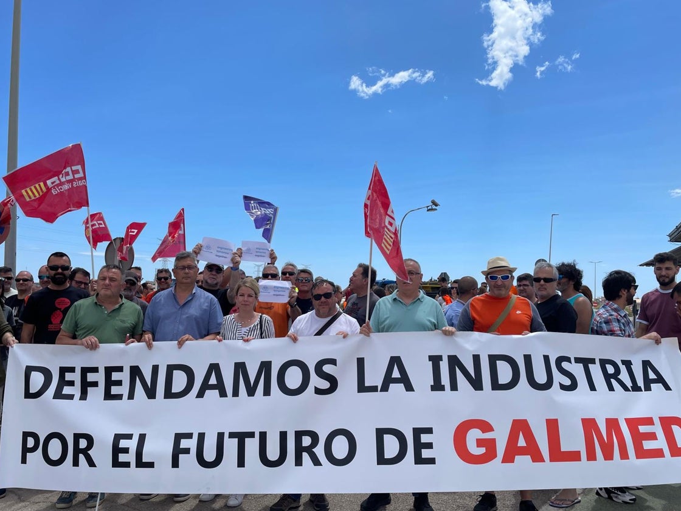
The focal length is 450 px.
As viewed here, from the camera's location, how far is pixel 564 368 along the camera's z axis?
3.79 metres

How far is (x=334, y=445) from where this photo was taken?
3.51 meters

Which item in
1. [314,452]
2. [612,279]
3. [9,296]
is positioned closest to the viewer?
[314,452]

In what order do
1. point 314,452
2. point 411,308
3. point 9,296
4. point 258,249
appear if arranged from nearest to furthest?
point 314,452 < point 411,308 < point 258,249 < point 9,296

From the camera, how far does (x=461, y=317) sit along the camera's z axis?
421cm

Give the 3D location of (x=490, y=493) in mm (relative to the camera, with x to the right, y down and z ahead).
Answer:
(1336, 2112, 4024)

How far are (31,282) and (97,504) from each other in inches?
173

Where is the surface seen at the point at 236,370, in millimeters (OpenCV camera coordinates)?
(-876, 963, 3751)

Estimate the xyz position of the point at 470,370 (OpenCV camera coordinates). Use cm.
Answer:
(107, 95, 371)

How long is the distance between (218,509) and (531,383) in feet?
9.46

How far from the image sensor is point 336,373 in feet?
12.2

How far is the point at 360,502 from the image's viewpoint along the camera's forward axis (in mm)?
4106

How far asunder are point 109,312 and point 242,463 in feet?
6.15

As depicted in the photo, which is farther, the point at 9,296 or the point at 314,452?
the point at 9,296

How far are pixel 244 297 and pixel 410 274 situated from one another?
156 centimetres

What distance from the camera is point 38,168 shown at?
4870 mm

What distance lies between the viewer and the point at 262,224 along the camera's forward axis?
7.39 metres

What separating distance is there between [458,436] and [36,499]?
3.86 metres

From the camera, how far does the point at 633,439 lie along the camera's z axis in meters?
3.61

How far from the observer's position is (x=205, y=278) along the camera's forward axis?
5.82m

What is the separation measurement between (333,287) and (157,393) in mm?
1744

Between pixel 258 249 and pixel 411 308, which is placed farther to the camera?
pixel 258 249

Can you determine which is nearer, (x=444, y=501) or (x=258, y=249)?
(x=444, y=501)
